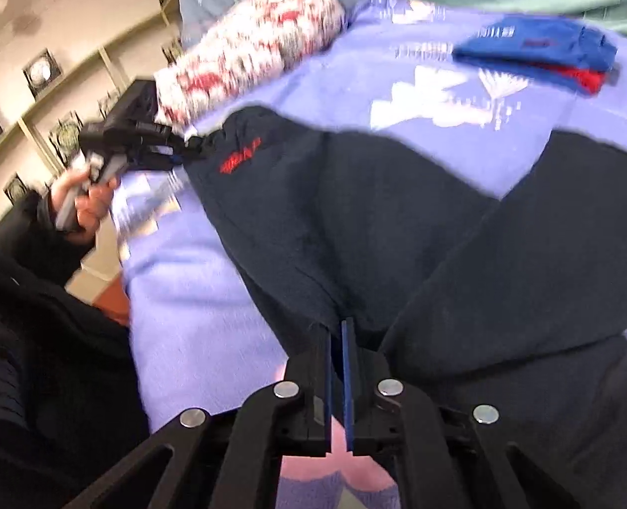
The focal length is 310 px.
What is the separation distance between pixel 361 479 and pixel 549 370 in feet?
0.34

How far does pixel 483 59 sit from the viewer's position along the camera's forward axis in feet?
1.02

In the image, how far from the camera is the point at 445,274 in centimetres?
14.7

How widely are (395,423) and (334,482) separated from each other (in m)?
0.08

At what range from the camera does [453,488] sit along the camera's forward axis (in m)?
0.04

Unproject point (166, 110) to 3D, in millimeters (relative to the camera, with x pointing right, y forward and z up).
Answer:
(-323, 557, 306)

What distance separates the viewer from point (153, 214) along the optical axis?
1.194 ft

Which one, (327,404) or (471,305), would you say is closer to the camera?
(327,404)

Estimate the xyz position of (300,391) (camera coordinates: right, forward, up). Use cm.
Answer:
(-0.4, 7.8, -3.7)

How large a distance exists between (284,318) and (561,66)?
0.42 m

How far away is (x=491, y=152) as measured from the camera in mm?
237

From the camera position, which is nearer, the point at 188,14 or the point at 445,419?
the point at 445,419

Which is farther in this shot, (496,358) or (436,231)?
(436,231)

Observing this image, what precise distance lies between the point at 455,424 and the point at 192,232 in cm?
28.1

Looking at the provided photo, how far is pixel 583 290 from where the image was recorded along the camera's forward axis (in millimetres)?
116

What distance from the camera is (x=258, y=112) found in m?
0.36

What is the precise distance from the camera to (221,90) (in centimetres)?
59.0
